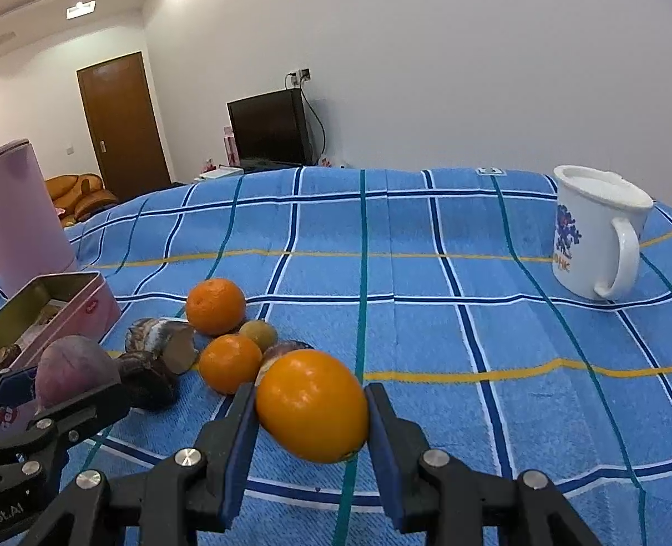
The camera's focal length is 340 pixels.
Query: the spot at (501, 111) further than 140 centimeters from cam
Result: no
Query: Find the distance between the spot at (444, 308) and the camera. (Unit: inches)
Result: around 9.7 inches
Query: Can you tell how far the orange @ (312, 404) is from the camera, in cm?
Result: around 9.5 centimeters
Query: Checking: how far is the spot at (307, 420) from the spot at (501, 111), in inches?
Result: around 51.7 inches
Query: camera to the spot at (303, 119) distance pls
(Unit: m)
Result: around 1.683 meters
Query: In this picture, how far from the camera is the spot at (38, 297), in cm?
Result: around 29.5 centimeters
